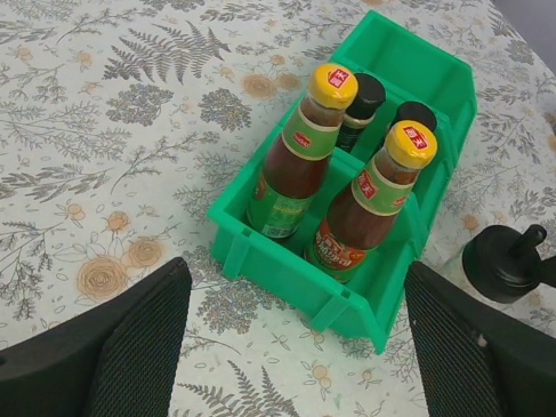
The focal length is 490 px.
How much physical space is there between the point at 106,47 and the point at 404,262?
0.399m

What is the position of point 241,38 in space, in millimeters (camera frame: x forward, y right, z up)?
(621, -45, 215)

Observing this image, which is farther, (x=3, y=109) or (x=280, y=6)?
(x=280, y=6)

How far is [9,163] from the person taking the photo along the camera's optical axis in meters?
0.452

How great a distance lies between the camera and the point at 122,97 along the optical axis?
52.4 centimetres

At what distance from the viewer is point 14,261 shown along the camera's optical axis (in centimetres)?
40.6

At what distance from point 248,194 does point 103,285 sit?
141mm

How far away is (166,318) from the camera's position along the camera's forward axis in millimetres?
125

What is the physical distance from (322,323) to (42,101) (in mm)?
348

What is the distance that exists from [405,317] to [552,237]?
0.238 m

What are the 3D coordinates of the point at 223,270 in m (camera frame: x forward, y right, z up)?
(0.442, -0.048, -0.055)

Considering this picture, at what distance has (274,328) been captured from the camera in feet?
1.400

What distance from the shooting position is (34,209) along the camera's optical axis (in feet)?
1.425

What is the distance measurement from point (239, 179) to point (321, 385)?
7.26 inches

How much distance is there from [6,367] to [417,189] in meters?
0.498

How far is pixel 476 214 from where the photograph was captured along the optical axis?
21.88 inches

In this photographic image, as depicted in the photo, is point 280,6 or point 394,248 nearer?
point 394,248

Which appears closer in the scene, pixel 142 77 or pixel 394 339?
pixel 394 339

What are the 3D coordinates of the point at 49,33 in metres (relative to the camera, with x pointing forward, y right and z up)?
(0.547, -0.249, 0.191)

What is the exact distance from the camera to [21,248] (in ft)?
1.357

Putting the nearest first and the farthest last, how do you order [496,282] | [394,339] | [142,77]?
1. [496,282]
2. [394,339]
3. [142,77]

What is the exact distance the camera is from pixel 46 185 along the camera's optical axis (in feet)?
1.473

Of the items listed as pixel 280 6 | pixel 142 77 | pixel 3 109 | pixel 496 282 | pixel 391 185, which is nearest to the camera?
pixel 391 185
